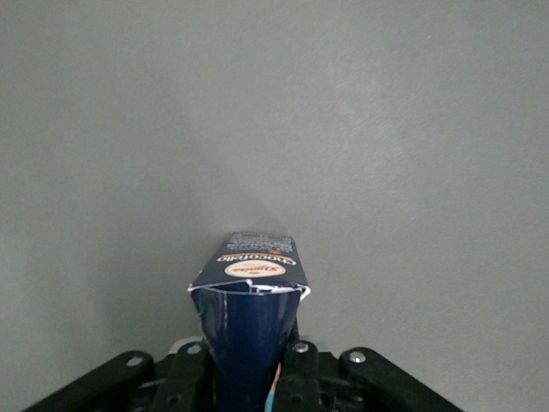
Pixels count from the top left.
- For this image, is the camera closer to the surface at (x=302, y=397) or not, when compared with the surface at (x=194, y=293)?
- Yes
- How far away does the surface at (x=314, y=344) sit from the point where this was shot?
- 12.0 cm
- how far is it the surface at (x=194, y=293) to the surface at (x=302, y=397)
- 4.4 cm
